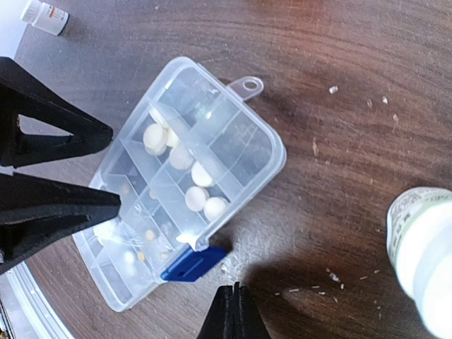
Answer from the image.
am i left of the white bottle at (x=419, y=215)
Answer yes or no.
Yes.

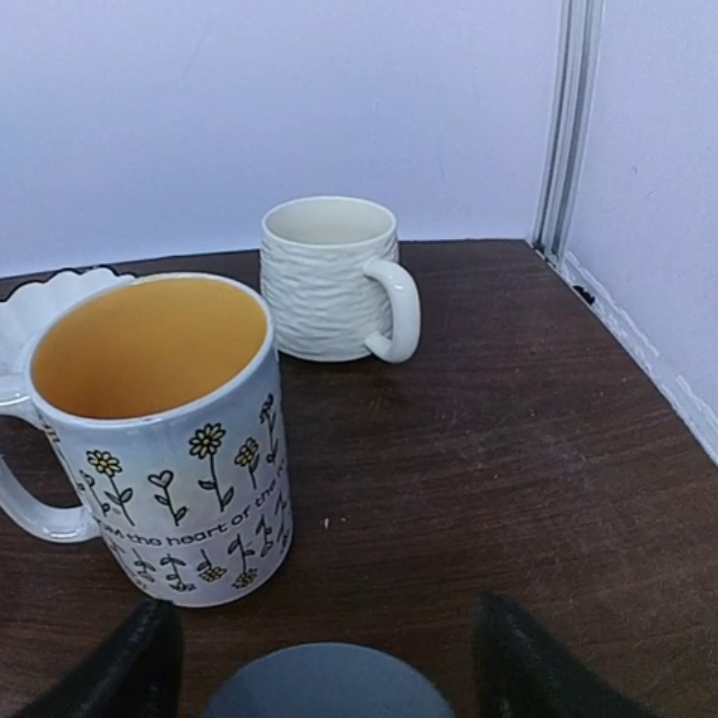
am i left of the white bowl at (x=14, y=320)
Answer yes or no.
No.

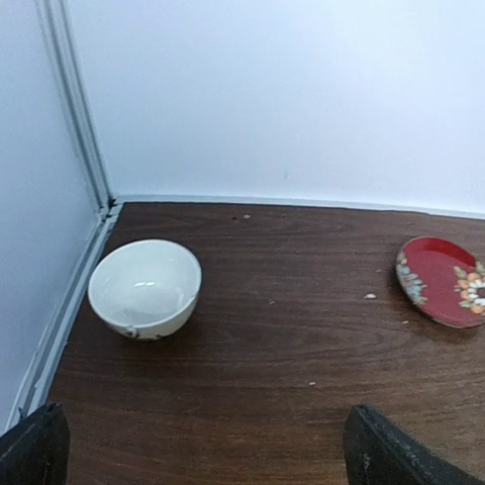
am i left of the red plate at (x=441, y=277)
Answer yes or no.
Yes.

